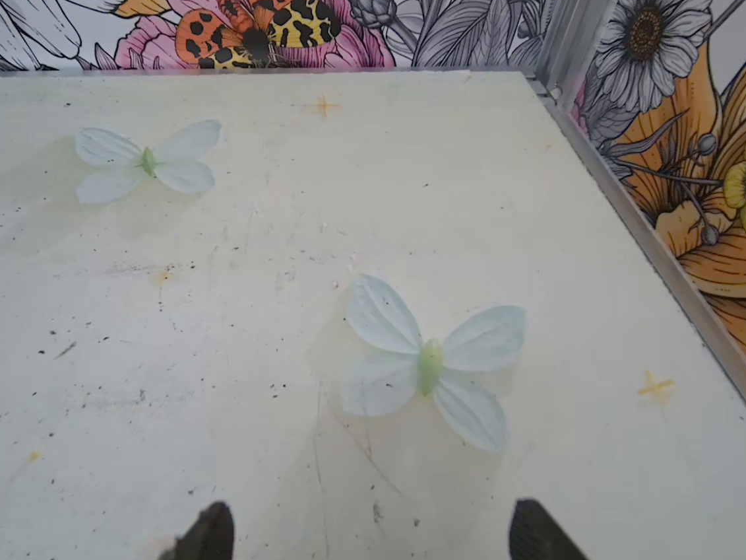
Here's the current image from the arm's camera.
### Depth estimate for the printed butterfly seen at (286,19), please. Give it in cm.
About 41.2 centimetres.

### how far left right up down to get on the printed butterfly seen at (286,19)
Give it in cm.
Left 7.6 centimetres, up 9.6 centimetres.

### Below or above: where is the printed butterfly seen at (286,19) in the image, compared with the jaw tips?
Above.

